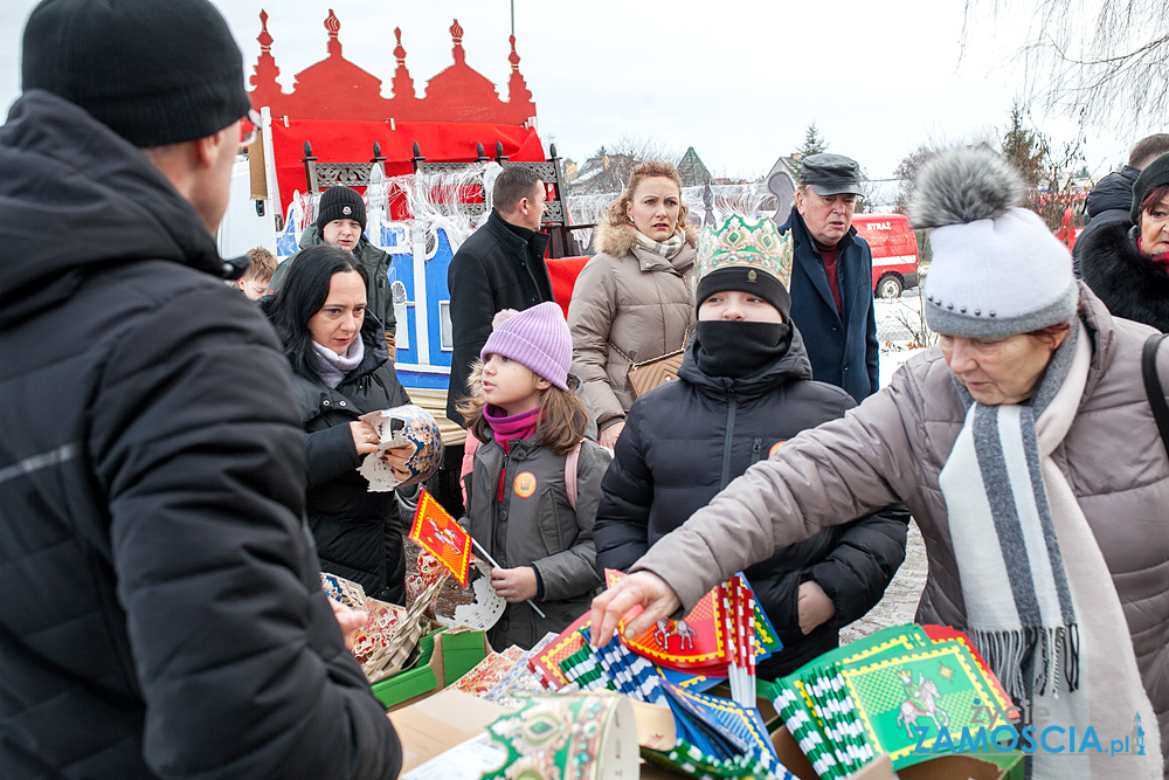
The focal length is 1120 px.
I need the length of the fur pompom near x=965, y=188. about 0.17 m
How about the grey knit hat with pompom near x=987, y=249, does it exceed 0.1 m across? yep
Please tell me the depth of the grey striped scarf near x=1012, y=540 as seen from the camera. about 1.62 m
With the gripper opened to 0.34 m, will the boy wearing paper crown near x=741, y=433 fit between the fingers? nope
longest dimension the grey knit hat with pompom near x=987, y=249 about 0.29 m
